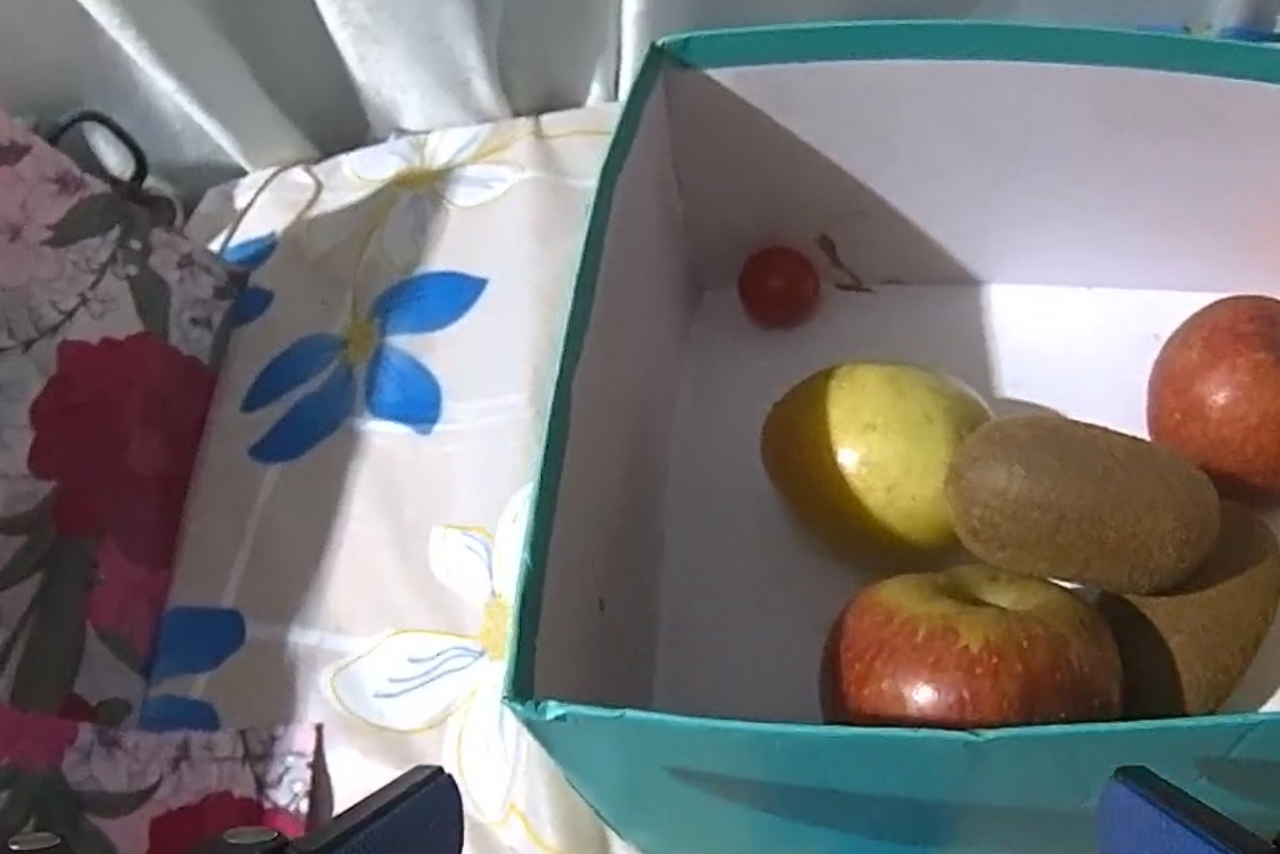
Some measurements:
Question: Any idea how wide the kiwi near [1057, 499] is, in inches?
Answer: roughly 1.4 inches

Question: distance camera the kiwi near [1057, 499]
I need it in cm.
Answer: roughly 21.7 centimeters

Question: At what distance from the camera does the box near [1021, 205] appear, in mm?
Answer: roughly 316 millimeters

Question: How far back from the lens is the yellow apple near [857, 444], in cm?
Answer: roughly 25.0 centimeters

